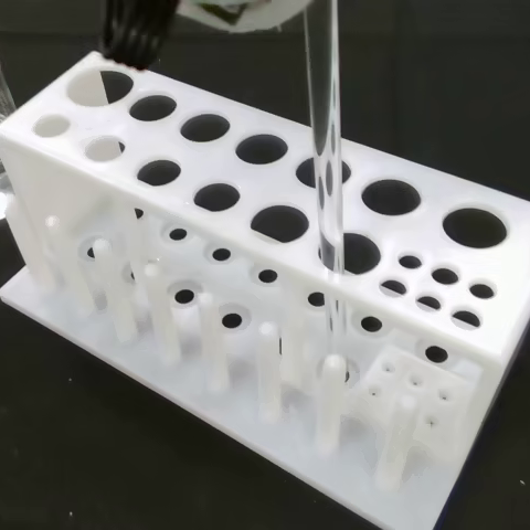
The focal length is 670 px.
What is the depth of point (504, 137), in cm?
39.9
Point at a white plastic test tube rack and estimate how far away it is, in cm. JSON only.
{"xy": [163, 212], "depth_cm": 25.8}
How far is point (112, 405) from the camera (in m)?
0.303
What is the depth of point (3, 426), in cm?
30.0
